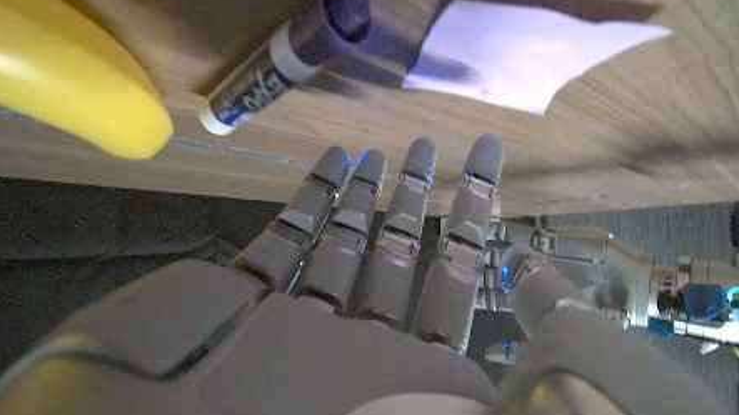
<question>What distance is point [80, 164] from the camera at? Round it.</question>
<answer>37 centimetres</answer>
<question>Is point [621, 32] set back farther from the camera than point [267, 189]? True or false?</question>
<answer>false</answer>
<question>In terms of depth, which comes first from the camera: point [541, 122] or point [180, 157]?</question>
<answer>point [541, 122]</answer>
